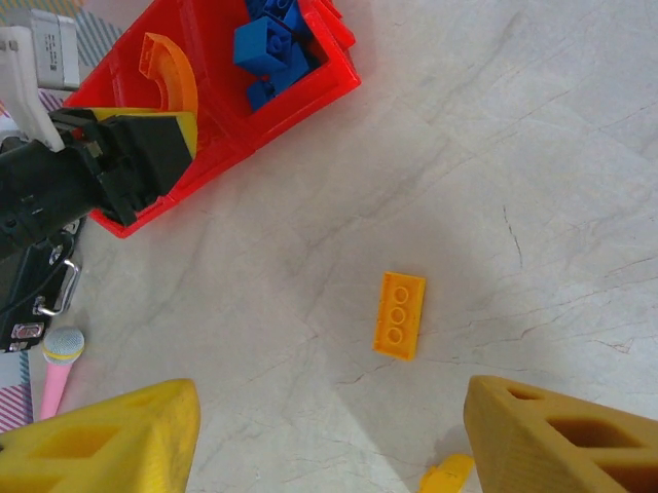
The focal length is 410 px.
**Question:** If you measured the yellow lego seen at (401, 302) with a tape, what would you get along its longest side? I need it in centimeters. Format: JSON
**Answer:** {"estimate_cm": 6.4}

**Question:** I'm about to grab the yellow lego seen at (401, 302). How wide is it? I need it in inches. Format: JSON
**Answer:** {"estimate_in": 1.3}

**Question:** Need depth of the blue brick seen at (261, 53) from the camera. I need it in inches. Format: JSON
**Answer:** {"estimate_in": 13.1}

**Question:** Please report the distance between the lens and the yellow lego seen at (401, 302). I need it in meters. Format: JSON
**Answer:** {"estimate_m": 0.310}

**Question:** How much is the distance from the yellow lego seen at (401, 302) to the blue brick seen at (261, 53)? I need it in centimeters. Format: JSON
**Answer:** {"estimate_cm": 23.2}

